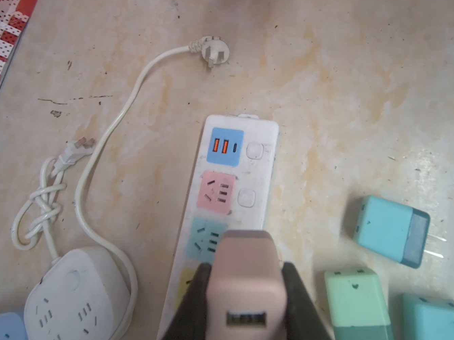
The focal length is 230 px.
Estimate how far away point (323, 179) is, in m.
0.224
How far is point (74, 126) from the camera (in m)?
0.326
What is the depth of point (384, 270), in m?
0.195
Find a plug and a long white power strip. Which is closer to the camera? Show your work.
Plug: pixel (80, 148), depth ≈ 28.9 cm
Long white power strip: pixel (80, 305), depth ≈ 22.6 cm
Compare the depths: 22.6 < 28.9
Answer: long white power strip
